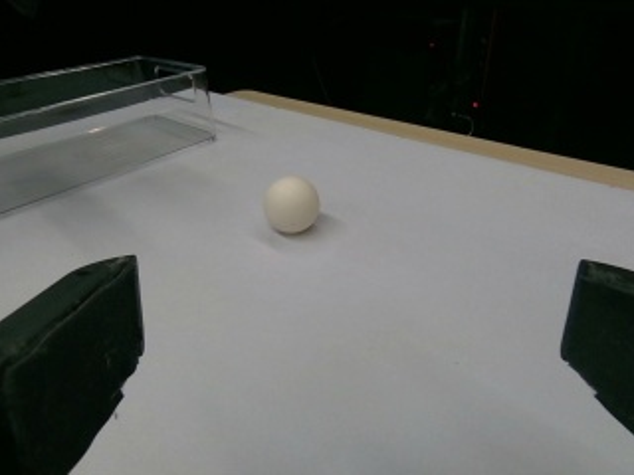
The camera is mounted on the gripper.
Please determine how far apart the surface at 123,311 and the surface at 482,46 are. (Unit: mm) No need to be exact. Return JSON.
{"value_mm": 1570}
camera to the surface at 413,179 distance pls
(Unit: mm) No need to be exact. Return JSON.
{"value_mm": 379}
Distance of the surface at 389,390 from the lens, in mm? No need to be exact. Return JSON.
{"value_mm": 196}
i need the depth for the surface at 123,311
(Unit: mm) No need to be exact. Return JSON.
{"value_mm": 79}
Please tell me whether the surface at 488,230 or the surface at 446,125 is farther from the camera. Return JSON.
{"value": "surface at 446,125"}
